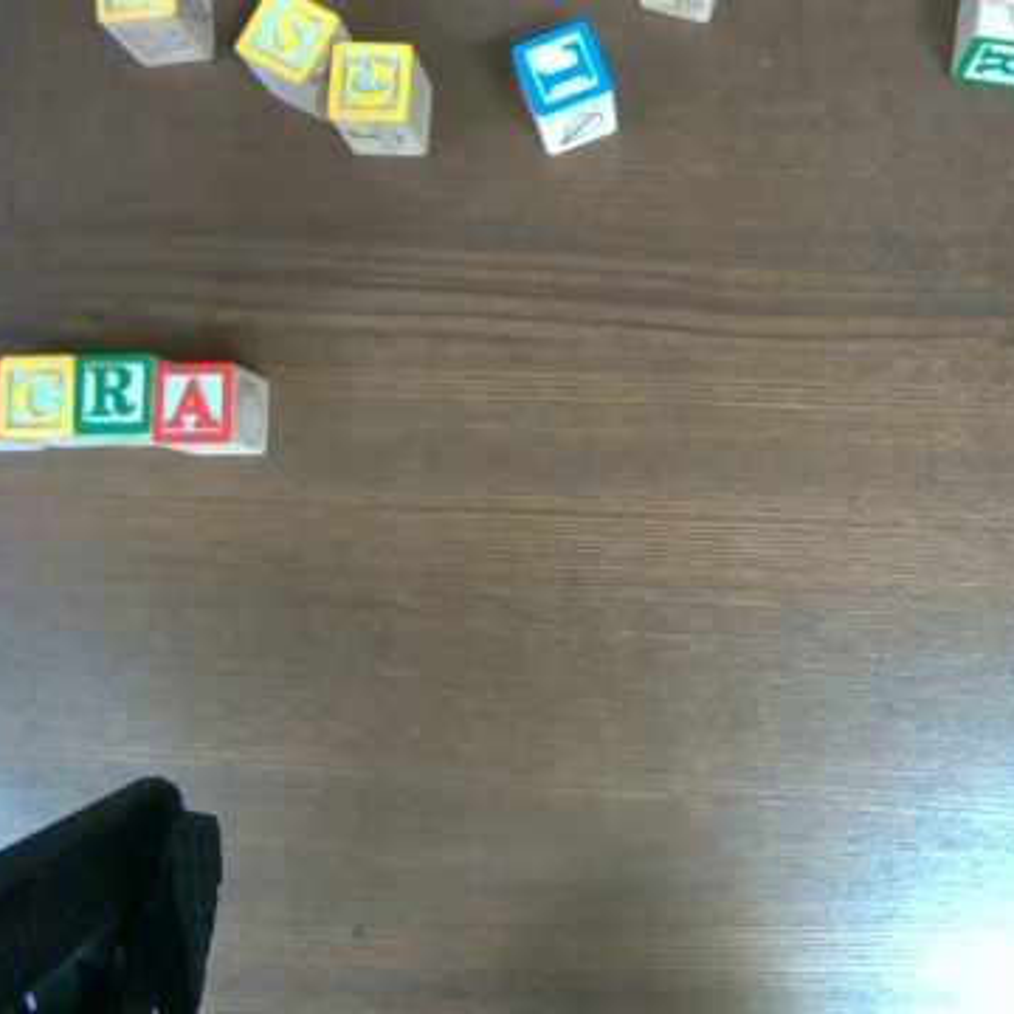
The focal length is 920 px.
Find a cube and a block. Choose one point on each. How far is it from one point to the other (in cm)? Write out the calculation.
Cube: pixel (378, 111), depth ≈ 34.1 cm
Block: pixel (561, 66), depth ≈ 33.9 cm
Offset across the image ≈ 7.1 cm
Depth offset = 34.1 − 33.9 = 0.2 cm
Straight-line distance = √(offset across the image² + depth offset²) = √(7.1² + 0.2²) = 7.1 cm
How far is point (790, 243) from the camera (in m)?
0.361
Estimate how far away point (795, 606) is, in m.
0.350
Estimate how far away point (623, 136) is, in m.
0.368
